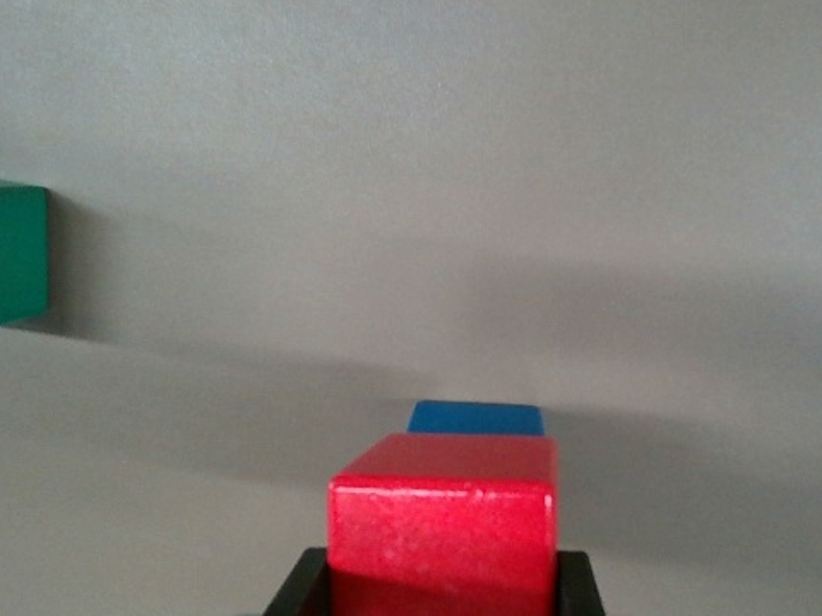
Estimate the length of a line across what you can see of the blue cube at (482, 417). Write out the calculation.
True size ~ 4.9 cm
Opposite edges: (412, 416), (542, 419)
Size in the image = sqrt((542 - 412)**2 + (419 - 416)**2) = 130 px
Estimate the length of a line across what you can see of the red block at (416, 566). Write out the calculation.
True size ~ 5.0 cm
Opposite edges: (329, 564), (555, 570)
Size in the image = sqrt((555 - 329)**2 + (570 - 564)**2) = 226 px
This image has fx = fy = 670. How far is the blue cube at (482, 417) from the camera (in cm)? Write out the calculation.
Depth = focal length * true size / size in the image = 670 * 4.9 / 130 = 25.3 cm
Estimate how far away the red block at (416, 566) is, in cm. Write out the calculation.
Depth = focal length * true size / size in the image = 670 * 5.0 / 226 = 14.8 cm
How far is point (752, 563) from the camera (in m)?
0.279
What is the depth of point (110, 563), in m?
0.286
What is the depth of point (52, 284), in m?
0.256
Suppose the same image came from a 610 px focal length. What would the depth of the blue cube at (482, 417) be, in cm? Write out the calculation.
Depth = focal length * true size / size in the image = 610 * 4.9 / 130 = 23.0 cm
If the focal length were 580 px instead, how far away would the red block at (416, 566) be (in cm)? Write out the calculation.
Depth = focal length * true size / size in the image = 580 * 5.0 / 226 = 12.8 cm
